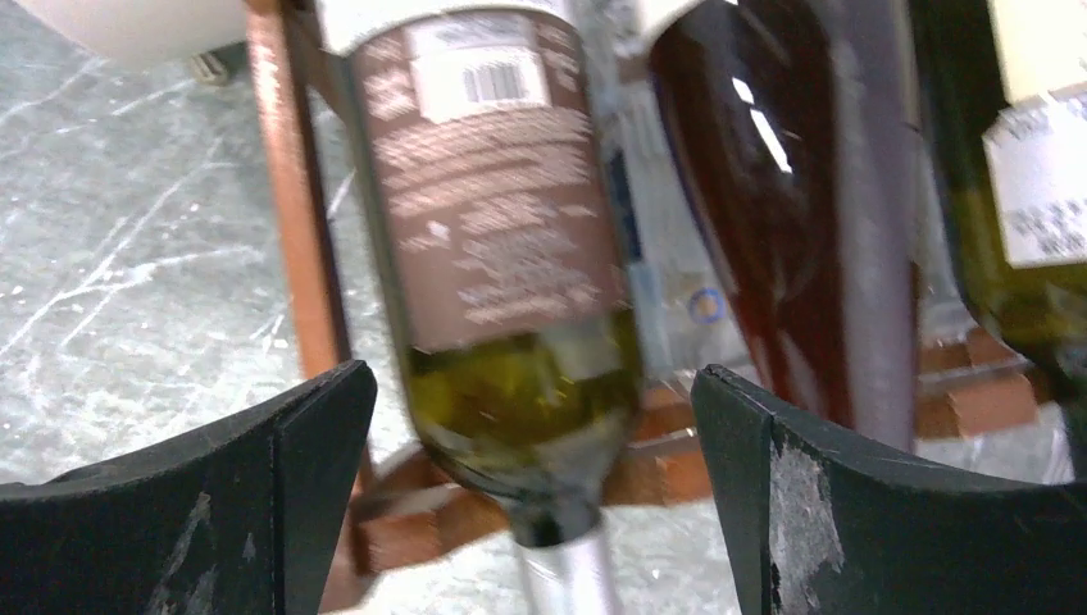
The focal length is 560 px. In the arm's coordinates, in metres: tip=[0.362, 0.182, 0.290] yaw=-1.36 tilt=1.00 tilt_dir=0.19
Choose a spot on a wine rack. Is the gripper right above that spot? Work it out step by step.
Wine rack: at (417, 518)
Spot straight below the gripper: (532, 374)
Gap right in the picture ≈ -0.034 m
Gap up in the picture ≈ -0.043 m
Picture right, in the arm's axes = (cos(yaw), sin(yaw)) = (cos(-1.36), sin(-1.36)) = (0.209, -0.978)
Picture up, in the arm's axes = (-sin(yaw), cos(yaw)) = (0.978, 0.209)
Move = gap right · picture right + gap up · picture up = -0.034 · (0.209, -0.978) + (-0.043) · (0.978, 0.209) = (-0.049, 0.024) m
Target = tip + move = (0.362, 0.182) + (-0.049, 0.024) = (0.313, 0.206) m
Length of the move = √((-0.049)² + 0.024²) = 0.055 m
Lined up (within 0.02 m)? 0.055 ≥ 0.02, so no
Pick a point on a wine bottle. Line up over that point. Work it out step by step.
Wine bottle: at (1001, 48)
Spot straight below the gripper: (532, 374)
Gap right in the picture ≈ 0.138 m
Gap up in the picture ≈ 0.094 m
Picture right, in the arm's axes = (cos(yaw), sin(yaw)) = (cos(-1.36), sin(-1.36)) = (0.209, -0.978)
Picture up, in the arm's axes = (-sin(yaw), cos(yaw)) = (0.978, 0.209)
Move = gap right · picture right + gap up · picture up = 0.138 · (0.209, -0.978) + 0.094 · (0.978, 0.209) = (0.121, -0.115) m
Target = tip + move = (0.362, 0.182) + (0.121, -0.115) = (0.483, 0.067) m
Length of the move = √(0.121² + (-0.115)²) = 0.167 m
Lined up already (within 0.02 m)? 0.167 ≥ 0.02, so no
